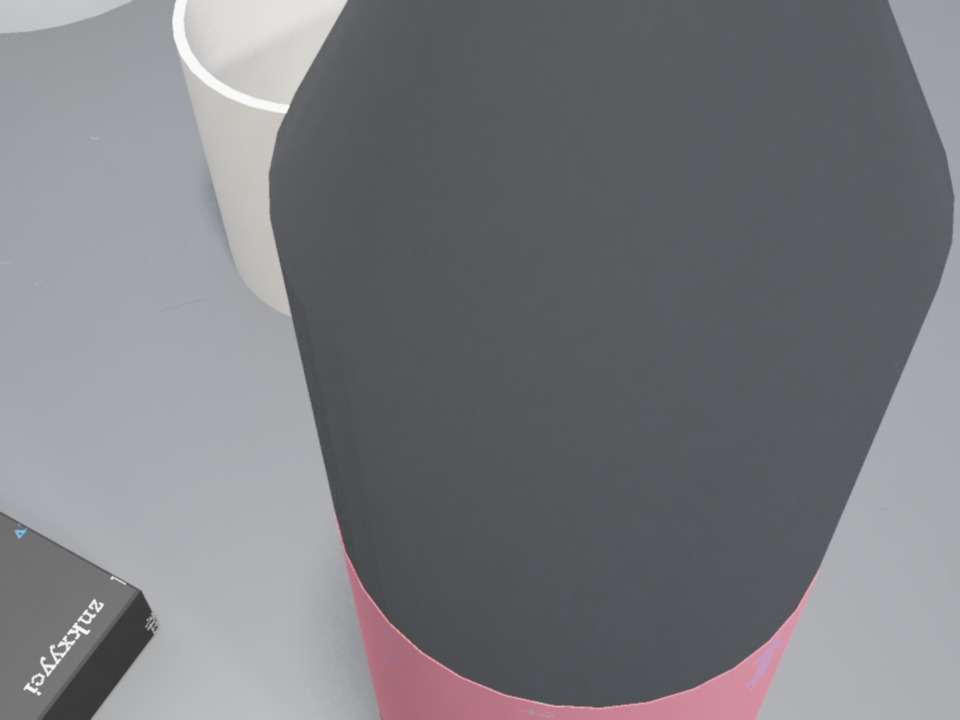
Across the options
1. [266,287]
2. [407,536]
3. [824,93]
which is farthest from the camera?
[266,287]

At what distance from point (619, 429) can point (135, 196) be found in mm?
373

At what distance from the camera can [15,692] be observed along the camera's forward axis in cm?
34.8

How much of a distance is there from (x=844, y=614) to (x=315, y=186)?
277 mm

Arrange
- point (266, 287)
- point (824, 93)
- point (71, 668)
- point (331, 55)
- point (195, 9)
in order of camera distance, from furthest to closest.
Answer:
point (266, 287)
point (195, 9)
point (71, 668)
point (331, 55)
point (824, 93)

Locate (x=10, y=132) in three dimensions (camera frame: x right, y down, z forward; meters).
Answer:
(-0.179, -0.087, 0.505)

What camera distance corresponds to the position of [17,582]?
0.366 m

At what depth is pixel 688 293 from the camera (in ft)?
0.454

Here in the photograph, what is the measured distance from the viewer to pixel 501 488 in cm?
15.8

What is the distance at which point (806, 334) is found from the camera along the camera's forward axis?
145 millimetres

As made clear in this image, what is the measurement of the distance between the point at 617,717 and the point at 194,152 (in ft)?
1.113

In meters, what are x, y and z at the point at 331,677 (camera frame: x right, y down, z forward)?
(-0.042, 0.090, 0.376)

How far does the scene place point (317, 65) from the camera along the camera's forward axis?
0.536ft

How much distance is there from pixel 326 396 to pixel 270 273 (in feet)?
0.880

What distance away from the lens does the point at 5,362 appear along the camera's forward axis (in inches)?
17.41

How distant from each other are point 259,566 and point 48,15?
0.872ft

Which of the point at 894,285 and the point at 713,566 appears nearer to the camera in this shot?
the point at 894,285

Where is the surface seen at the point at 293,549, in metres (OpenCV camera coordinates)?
(-0.056, 0.057, 0.400)

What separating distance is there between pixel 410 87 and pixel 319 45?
0.332m

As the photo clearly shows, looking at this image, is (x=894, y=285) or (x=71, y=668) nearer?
(x=894, y=285)

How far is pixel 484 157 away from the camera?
5.34 inches

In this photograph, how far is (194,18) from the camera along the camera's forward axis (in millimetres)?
404

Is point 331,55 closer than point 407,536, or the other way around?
point 331,55
